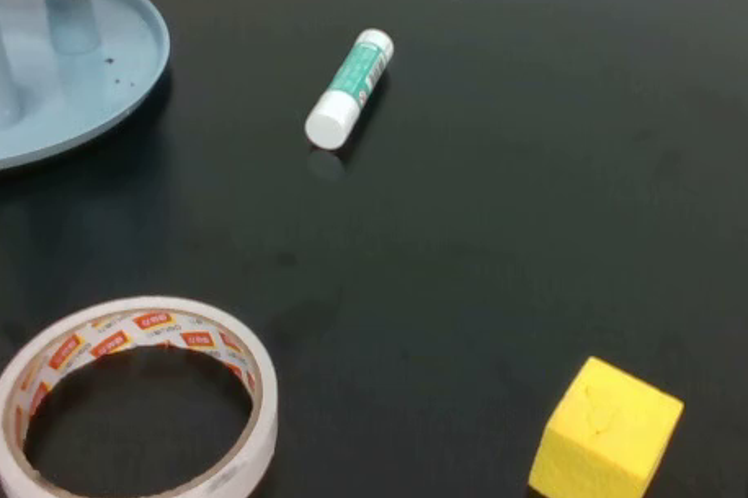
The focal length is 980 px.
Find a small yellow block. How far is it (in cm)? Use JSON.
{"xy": [606, 438], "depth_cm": 33.6}
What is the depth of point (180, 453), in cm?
35.5
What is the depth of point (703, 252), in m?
0.467
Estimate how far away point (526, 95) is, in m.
0.548
